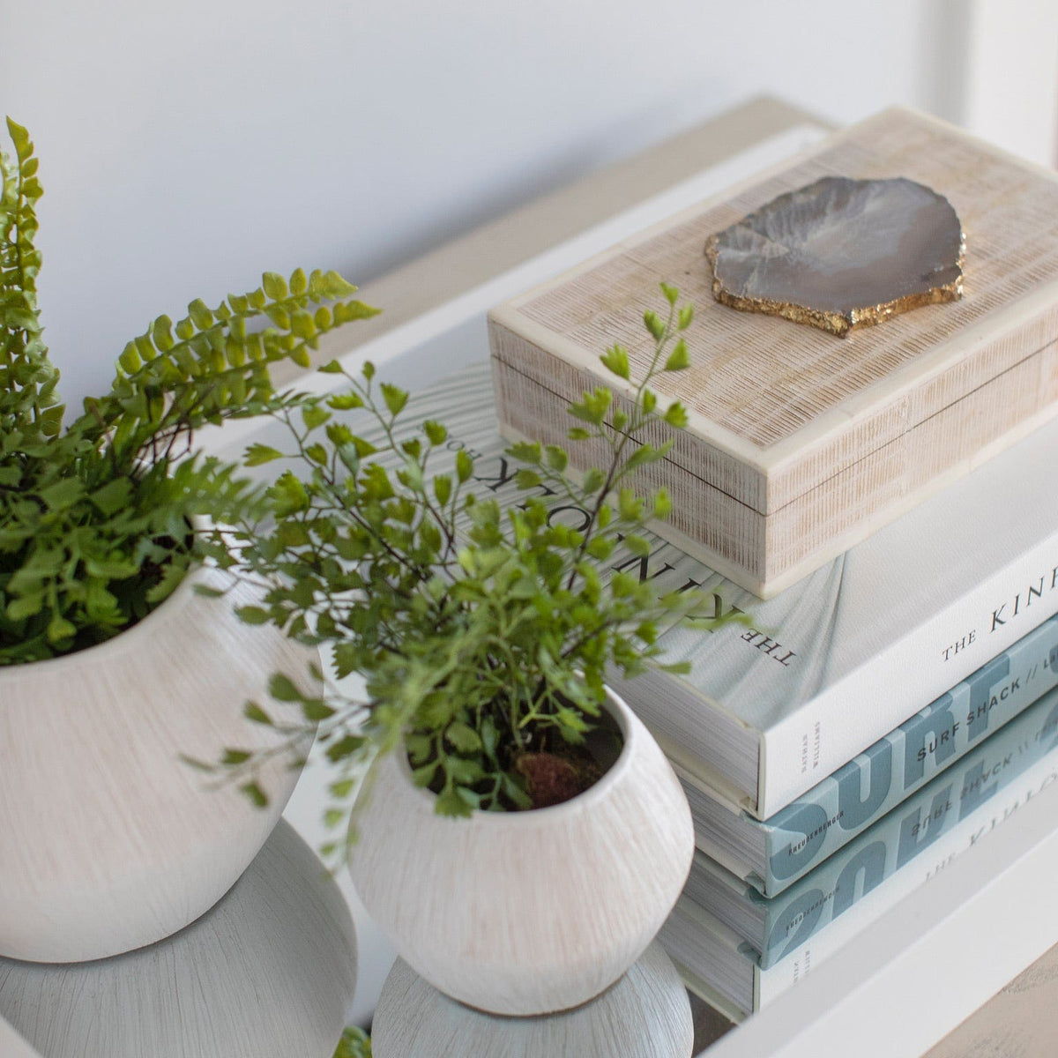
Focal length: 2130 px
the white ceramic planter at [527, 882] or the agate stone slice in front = white ceramic planter
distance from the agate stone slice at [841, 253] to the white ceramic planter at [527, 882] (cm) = 31.2
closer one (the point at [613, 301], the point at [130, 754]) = point at [130, 754]
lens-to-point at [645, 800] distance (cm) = 65.4
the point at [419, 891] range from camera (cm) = 65.0
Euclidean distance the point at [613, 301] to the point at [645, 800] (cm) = 24.2
